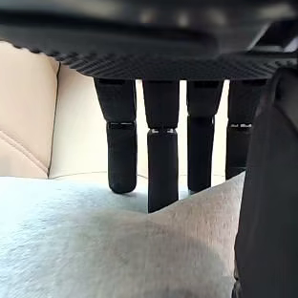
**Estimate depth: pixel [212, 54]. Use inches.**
2.3

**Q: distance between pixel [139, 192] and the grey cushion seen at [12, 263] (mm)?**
76

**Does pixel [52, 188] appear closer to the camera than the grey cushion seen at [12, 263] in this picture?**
No

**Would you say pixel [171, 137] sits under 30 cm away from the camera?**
Yes

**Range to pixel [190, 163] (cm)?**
15.4

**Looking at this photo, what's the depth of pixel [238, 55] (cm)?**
6.5

